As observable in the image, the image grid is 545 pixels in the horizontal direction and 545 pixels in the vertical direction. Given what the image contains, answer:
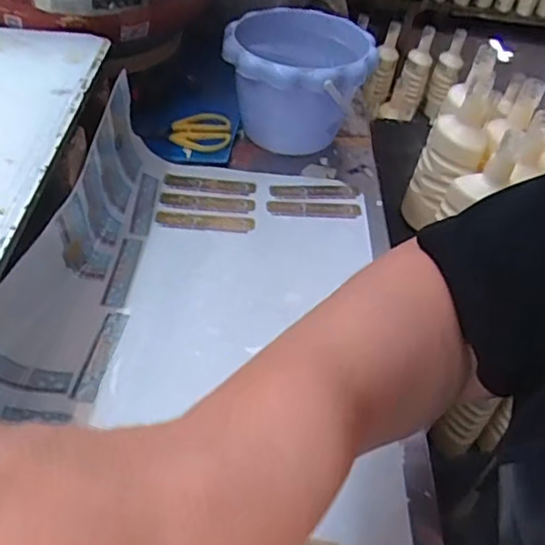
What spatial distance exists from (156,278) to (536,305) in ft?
1.047

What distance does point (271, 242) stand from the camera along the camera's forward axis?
57.3 cm

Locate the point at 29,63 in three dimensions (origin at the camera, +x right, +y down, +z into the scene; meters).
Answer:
(-0.199, -0.171, 0.492)

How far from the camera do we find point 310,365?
228 millimetres

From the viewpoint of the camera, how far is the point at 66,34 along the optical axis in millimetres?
532

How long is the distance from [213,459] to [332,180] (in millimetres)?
504

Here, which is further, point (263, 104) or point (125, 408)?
point (263, 104)

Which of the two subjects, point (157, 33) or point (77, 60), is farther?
point (157, 33)

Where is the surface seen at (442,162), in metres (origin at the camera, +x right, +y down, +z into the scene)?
(0.257, -0.167, 0.936)

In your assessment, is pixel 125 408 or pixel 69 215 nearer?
pixel 125 408

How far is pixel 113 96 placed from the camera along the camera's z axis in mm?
531

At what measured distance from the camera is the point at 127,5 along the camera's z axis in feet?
1.759

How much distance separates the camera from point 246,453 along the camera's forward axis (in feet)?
0.608

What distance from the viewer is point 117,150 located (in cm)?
56.5

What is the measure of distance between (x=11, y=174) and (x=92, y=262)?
5.52 inches

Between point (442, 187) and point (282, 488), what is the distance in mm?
846

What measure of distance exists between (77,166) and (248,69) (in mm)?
218

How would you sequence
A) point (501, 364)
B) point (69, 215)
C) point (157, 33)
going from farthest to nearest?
point (157, 33) > point (69, 215) > point (501, 364)

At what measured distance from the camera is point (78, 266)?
50.7 cm

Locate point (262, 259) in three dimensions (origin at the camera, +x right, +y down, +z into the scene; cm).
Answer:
(-0.9, -1.2, 55.8)

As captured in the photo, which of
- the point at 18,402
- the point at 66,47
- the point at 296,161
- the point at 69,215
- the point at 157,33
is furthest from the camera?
the point at 296,161

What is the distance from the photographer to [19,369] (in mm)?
434

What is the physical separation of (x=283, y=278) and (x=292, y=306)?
38 mm
